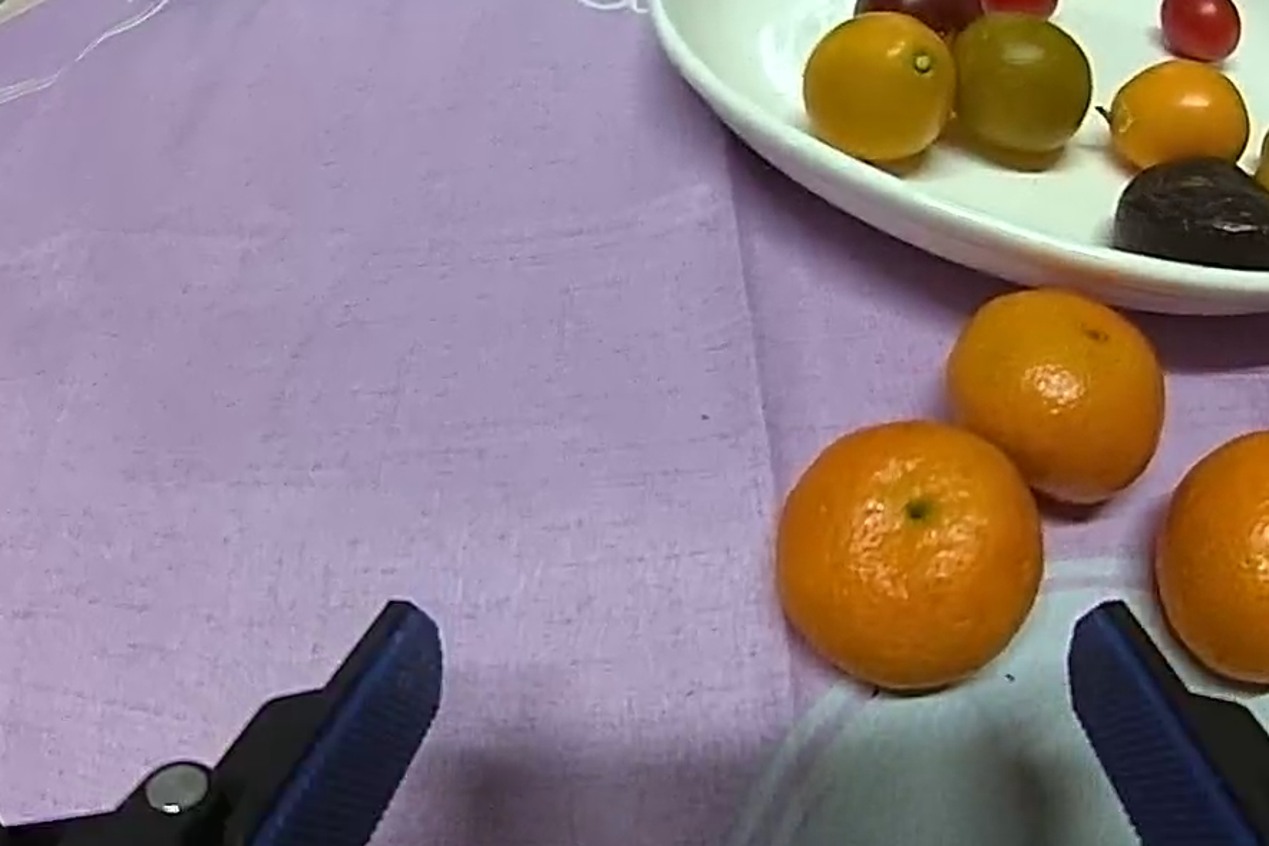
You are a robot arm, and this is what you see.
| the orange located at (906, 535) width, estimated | 1.6 in. |
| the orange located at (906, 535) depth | 5.0 in. |
